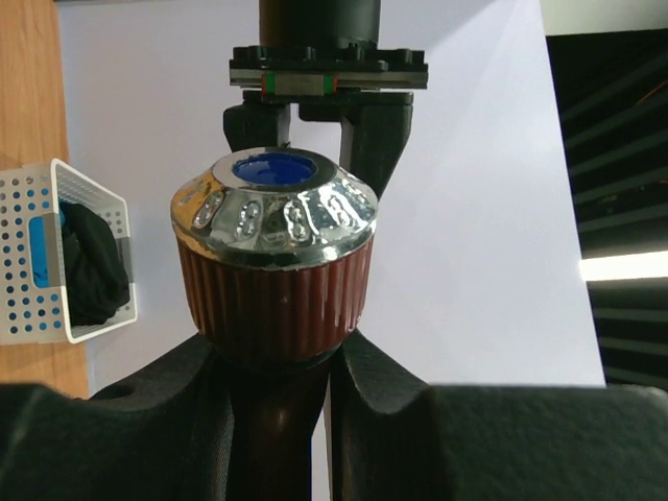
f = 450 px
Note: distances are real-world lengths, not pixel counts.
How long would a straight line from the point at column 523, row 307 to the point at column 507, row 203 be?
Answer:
The distance of the point at column 523, row 307 from the point at column 507, row 203 is about 20.1 centimeters.
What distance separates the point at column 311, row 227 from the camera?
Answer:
The point at column 311, row 227 is at a depth of 7.6 centimeters.
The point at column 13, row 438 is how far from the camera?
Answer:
In camera coordinates, the point at column 13, row 438 has a depth of 3.1 centimeters.
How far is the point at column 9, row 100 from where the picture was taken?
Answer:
In camera coordinates, the point at column 9, row 100 has a depth of 55.1 centimeters.
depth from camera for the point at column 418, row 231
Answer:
The point at column 418, row 231 lies at roughly 85.1 centimeters from the camera.
